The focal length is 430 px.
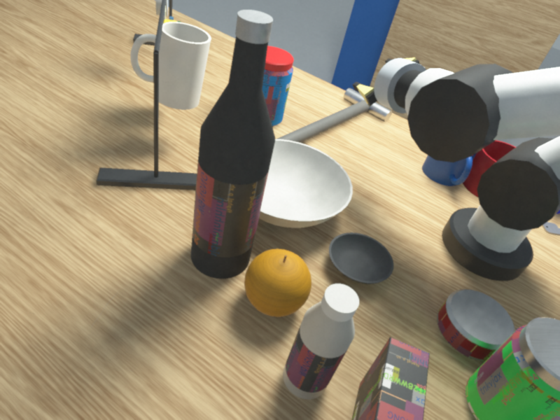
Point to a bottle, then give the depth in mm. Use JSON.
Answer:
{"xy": [321, 342], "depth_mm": 374}

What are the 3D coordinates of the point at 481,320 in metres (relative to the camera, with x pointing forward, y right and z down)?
(0.513, 0.240, 0.131)

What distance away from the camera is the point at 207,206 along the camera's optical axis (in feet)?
1.51

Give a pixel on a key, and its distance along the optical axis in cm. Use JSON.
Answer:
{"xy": [551, 228], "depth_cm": 73.8}

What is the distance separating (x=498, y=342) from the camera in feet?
1.62

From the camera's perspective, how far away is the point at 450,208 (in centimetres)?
73.0

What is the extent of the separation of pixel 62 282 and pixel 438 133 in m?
0.46

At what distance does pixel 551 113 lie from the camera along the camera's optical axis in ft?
1.48

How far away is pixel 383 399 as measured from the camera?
353 millimetres

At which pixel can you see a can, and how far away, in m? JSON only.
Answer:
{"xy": [474, 323], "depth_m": 0.507}

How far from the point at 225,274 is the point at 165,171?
0.21m

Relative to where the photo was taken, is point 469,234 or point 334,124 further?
point 334,124

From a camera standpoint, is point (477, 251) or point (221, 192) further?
point (477, 251)

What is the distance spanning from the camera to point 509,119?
0.47 m

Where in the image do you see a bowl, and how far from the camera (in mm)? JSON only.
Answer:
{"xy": [360, 258], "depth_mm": 596}

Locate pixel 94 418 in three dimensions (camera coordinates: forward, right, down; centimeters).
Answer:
(38.8, -16.6, 18.7)

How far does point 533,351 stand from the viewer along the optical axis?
386 millimetres

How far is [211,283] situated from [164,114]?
389 mm

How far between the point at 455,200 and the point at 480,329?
30.2 centimetres

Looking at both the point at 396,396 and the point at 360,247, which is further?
the point at 360,247

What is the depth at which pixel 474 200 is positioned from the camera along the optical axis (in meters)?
0.76
